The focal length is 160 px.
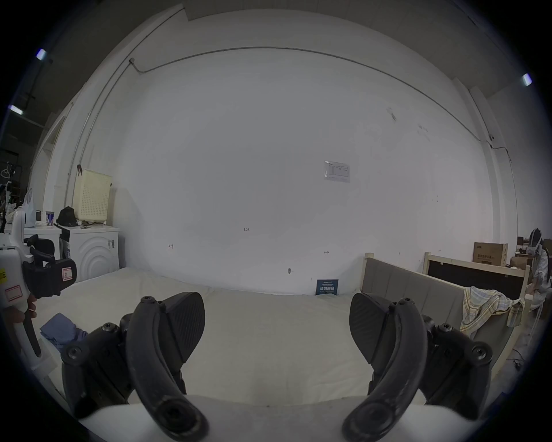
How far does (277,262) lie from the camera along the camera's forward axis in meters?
1.18

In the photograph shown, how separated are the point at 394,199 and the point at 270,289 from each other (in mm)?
1330

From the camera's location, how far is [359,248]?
1.20 meters

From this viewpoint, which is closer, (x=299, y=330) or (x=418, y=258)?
(x=299, y=330)

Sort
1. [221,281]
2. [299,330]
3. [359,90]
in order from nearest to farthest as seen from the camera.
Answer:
[299,330]
[221,281]
[359,90]

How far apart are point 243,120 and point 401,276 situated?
1597mm

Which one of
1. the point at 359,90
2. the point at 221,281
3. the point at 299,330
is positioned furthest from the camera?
the point at 359,90

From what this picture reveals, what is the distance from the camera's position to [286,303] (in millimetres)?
975

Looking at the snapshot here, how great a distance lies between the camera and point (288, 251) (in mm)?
1189

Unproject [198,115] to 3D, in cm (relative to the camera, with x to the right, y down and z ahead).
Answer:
(-72.5, -98.5, 120.5)

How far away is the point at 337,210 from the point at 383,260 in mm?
621

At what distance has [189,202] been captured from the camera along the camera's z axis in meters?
1.19

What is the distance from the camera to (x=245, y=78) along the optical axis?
122.3cm

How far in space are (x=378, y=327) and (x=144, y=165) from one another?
184.0 centimetres

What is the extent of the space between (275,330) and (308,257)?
63.0cm

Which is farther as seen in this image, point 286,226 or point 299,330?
point 286,226

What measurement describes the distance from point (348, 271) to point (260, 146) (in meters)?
1.22

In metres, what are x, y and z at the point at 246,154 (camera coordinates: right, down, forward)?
(-0.234, -0.530, 1.206)

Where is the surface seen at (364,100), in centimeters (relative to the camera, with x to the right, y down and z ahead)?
(93.4, -127.7, 124.7)

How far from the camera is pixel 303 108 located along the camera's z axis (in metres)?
1.23

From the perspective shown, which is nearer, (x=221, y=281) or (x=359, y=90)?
(x=221, y=281)

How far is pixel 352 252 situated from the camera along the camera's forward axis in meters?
1.20

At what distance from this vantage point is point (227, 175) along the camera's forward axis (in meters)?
1.20
